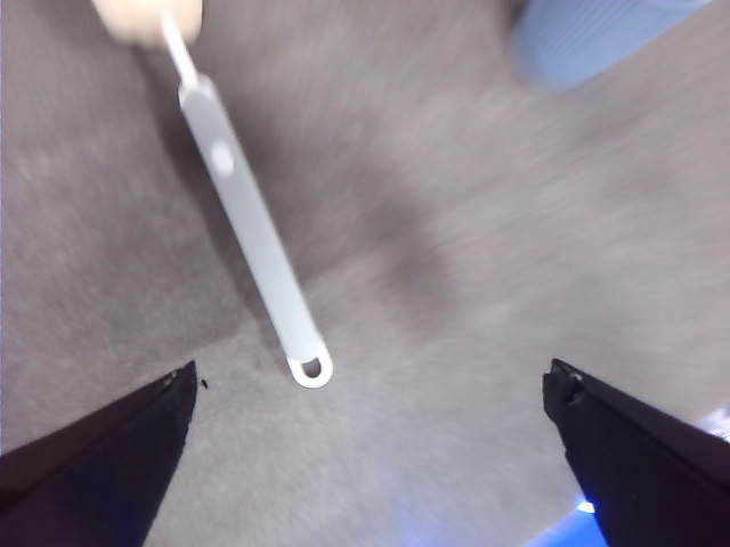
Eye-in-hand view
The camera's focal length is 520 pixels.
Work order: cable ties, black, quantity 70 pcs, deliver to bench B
How far away from the viewer does the surface at (169, 266) sit?
0.267 m
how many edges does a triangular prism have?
Nine edges
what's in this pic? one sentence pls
A utensil with a grey handle and a cream-coloured head lies on a grey surface, with a blurry blue object near the top and two dark gripper fingers at the bottom corners.
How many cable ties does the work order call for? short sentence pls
The work order calls for 70 pcs of cable ties.
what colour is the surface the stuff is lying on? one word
Grey
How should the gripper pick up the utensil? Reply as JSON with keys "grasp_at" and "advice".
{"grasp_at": "middle of the handle", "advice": "close the fingers across the narrow width of the handle and lift gently"}
